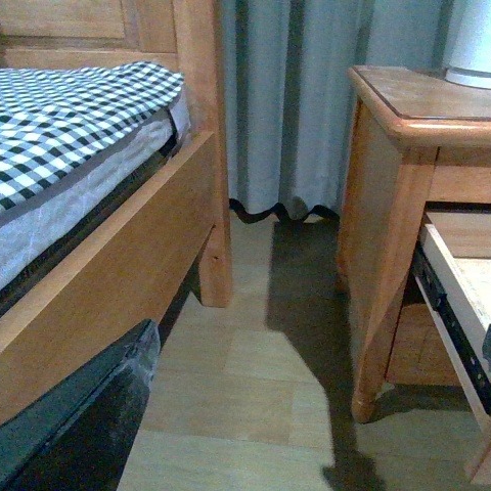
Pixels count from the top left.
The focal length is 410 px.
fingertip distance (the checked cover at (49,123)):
0.35 meters.
